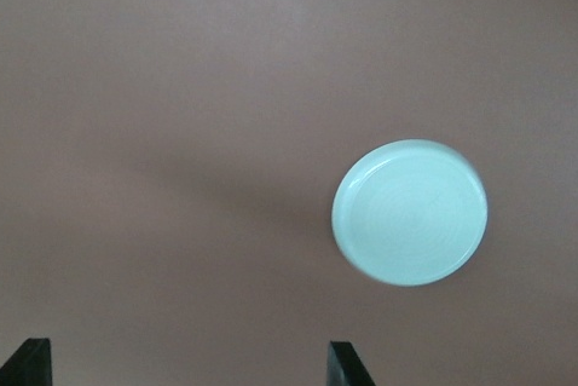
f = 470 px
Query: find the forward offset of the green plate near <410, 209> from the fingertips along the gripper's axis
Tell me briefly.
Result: 38.3 cm from the fingertips.
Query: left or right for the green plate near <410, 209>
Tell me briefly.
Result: right
